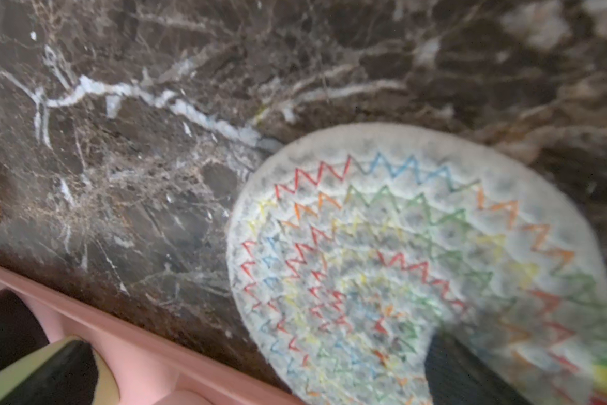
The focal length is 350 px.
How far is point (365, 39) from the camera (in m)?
0.086
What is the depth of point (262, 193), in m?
0.109
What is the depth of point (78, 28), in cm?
14.2
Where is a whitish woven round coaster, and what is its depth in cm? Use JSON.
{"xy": [410, 270], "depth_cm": 9.1}
